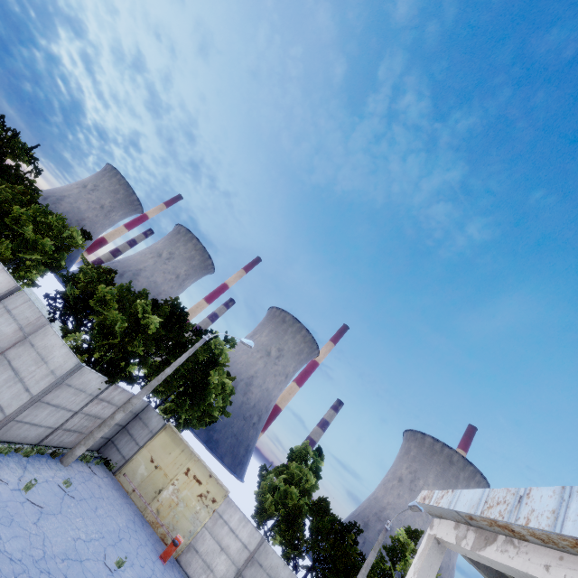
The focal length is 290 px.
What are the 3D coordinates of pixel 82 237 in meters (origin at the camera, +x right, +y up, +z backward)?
(-13.69, 3.44, -19.17)

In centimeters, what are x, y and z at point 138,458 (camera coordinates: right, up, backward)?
(-921, -1037, -1770)

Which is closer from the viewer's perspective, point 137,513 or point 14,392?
point 14,392

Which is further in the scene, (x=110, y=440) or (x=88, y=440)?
(x=110, y=440)

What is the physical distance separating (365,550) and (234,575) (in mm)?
72592

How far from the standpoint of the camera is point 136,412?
61.3ft

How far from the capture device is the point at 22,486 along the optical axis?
10.4m

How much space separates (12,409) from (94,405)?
3812 mm

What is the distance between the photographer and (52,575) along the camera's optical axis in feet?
28.2

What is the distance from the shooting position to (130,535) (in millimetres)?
13727

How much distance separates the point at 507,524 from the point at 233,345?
77.1 ft

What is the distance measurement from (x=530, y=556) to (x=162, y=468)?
18765mm

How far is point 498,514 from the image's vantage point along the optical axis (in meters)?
4.65

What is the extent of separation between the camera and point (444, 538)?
595 centimetres

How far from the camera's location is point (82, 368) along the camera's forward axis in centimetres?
1223

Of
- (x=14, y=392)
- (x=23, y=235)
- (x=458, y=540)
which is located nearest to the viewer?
(x=458, y=540)

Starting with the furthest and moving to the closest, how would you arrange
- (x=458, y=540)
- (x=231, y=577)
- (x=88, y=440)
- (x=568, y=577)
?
1. (x=231, y=577)
2. (x=88, y=440)
3. (x=458, y=540)
4. (x=568, y=577)

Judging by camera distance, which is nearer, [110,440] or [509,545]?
[509,545]

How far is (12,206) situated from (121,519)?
63.0 feet

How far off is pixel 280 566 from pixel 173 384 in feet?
37.8

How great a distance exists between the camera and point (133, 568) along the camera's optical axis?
11969 millimetres

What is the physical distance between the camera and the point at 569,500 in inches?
150

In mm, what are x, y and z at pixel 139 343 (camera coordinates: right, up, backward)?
(-8105, -2963, -15672)
